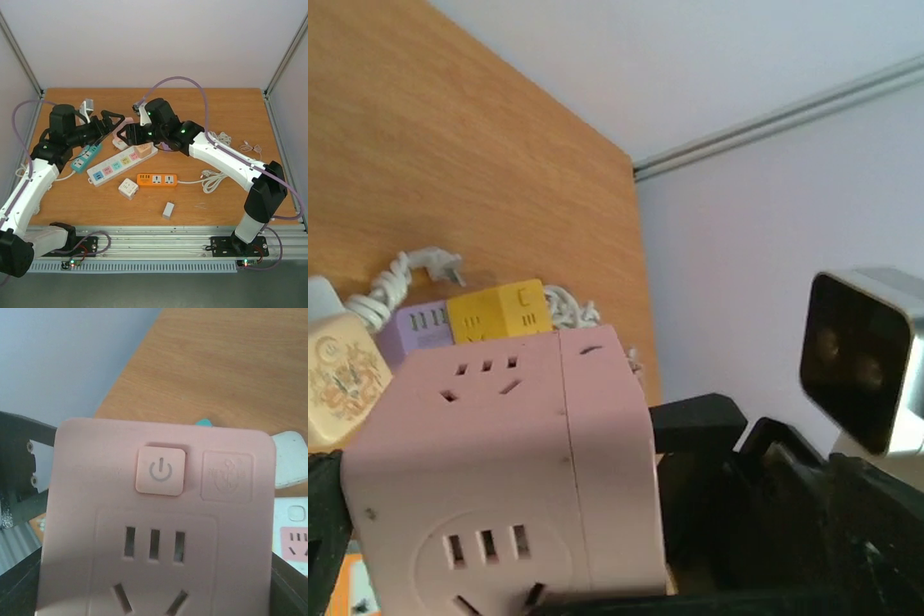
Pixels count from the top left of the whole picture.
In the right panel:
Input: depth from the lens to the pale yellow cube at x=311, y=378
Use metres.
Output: Roughly 0.244 metres from the viewpoint.
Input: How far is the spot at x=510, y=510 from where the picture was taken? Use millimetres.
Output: Somewhere near 93 millimetres.
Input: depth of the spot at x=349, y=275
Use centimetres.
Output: About 36.8 centimetres.
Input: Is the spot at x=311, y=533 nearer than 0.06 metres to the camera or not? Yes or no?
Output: No
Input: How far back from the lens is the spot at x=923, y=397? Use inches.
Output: The spot at x=923, y=397 sits about 4.8 inches away.
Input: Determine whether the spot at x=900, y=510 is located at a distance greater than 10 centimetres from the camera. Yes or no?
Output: No
